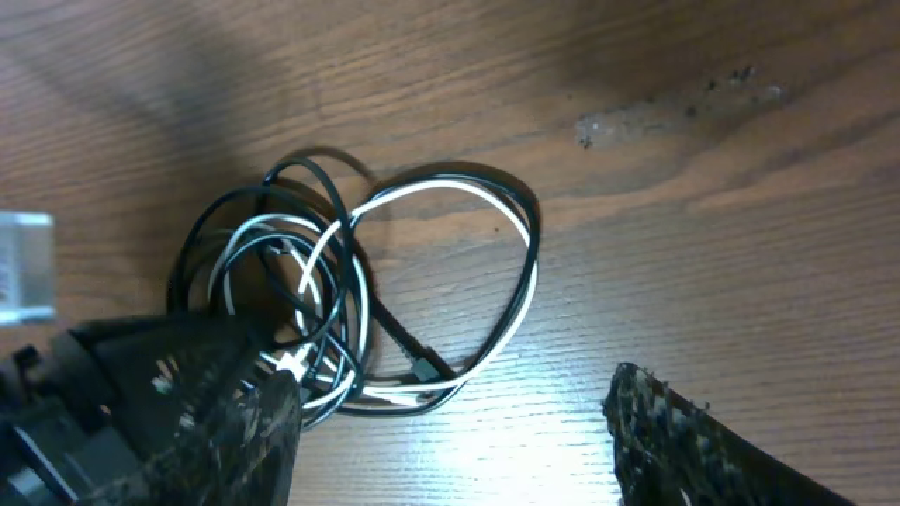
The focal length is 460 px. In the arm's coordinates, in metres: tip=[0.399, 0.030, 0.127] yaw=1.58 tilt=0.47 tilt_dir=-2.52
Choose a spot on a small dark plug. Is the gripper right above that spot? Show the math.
Small dark plug: pixel (421, 368)
Spot straight below the gripper: (524, 310)
Gap right in the picture ≈ -0.053 m
Gap up in the picture ≈ -0.034 m
Picture right, in the arm's axes = (cos(yaw), sin(yaw)) = (cos(1.58), sin(1.58)) = (-0.009, 1.000)
Picture up, in the arm's axes = (-sin(yaw), cos(yaw)) = (-1.000, -0.009)
Move = gap right * picture right + gap up * picture up = -0.053 * (-0.009, 1.000) + (-0.034) * (-1.000, -0.009) = (0.034, -0.053) m
Target = tip + move = (0.399, 0.030) + (0.034, -0.053) = (0.433, -0.023) m
Length of the move = sqrt(0.034^2 + (-0.053)^2) = 0.063 m
Lined up (within 0.02 m)? 0.063 >= 0.02, so no
